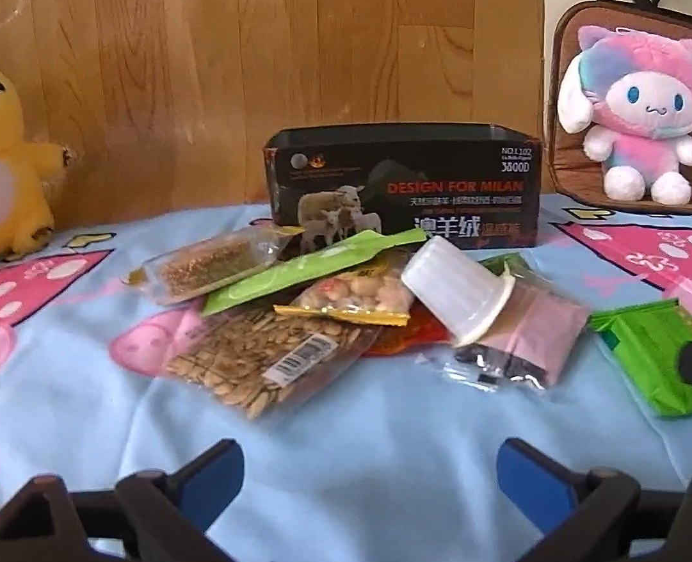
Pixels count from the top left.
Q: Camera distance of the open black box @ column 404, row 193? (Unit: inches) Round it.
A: The open black box @ column 404, row 193 lies at roughly 13 in from the camera.
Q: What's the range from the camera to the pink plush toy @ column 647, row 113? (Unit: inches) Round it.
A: Looking through the camera, the pink plush toy @ column 647, row 113 is about 16 in away.
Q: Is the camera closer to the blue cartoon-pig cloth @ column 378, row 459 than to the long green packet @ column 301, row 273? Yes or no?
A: yes
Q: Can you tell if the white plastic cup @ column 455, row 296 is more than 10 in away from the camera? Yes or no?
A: no
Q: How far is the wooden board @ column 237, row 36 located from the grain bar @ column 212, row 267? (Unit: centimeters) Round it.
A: The distance of the wooden board @ column 237, row 36 from the grain bar @ column 212, row 267 is about 34 cm.
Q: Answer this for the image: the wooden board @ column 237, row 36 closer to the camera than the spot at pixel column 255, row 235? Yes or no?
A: no
